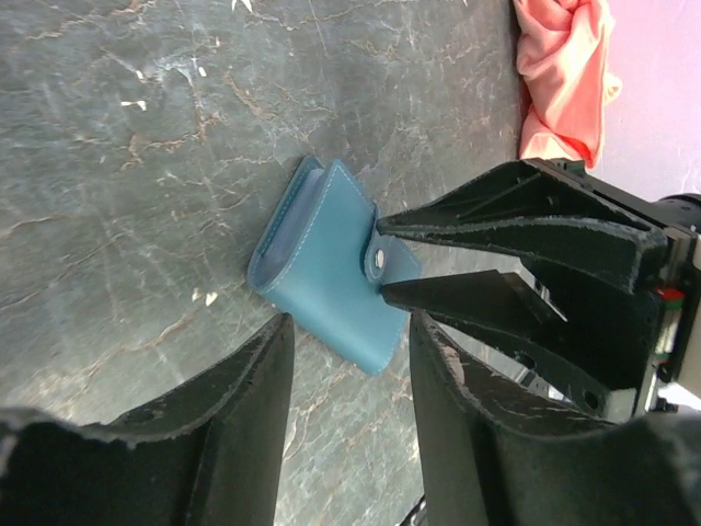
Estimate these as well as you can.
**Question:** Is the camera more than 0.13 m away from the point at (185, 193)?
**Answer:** yes

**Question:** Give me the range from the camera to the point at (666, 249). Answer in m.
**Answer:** 0.157

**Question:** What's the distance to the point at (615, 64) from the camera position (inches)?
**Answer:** 25.2

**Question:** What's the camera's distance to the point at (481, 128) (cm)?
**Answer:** 41.3

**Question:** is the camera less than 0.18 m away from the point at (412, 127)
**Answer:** no

